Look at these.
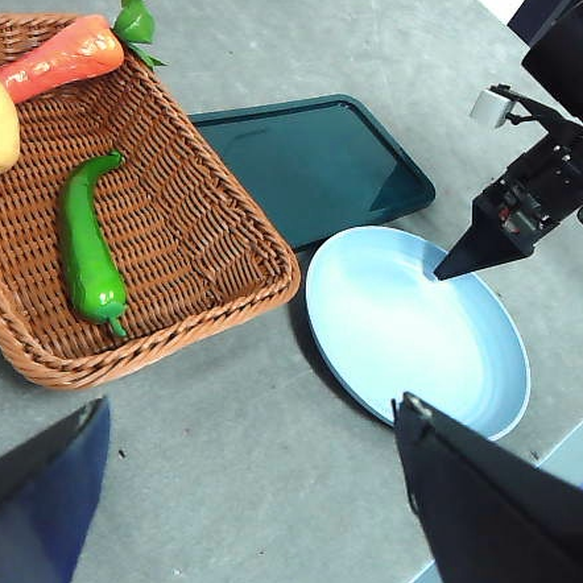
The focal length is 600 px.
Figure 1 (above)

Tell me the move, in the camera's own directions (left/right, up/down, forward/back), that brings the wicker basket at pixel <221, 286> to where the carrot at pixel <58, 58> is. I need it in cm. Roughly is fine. 12 centimetres left / 17 centimetres up / 1 centimetre forward
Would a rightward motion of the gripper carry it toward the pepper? No
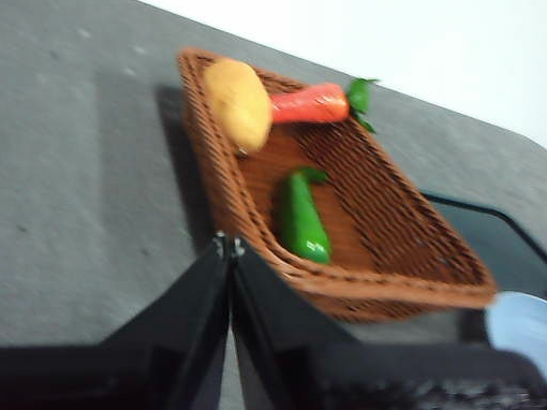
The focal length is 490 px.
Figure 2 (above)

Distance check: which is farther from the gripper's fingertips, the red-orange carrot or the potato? The red-orange carrot
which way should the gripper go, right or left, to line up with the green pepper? Right
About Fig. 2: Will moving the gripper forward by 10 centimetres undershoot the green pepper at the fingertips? Yes
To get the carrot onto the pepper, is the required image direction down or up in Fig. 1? Down
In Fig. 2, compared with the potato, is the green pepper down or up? Down
